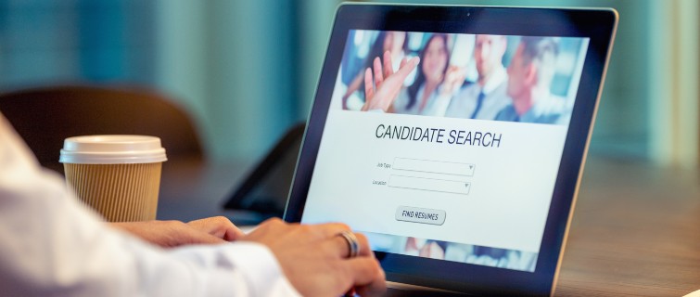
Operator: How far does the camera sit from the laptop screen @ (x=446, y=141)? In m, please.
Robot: 1.138 metres.
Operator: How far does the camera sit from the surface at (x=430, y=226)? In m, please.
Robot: 1.114 metres.
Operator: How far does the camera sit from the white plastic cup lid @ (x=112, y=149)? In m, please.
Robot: 1.194 metres.
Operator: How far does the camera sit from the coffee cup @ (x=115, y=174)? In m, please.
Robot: 1.200 metres.
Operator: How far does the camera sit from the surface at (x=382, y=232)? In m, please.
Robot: 1.136 metres.
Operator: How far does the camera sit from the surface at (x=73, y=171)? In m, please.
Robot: 1.211 metres.
